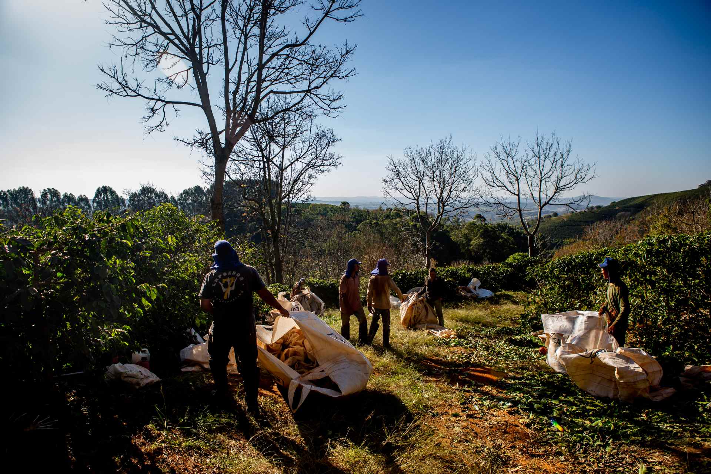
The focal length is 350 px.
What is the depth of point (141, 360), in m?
4.441
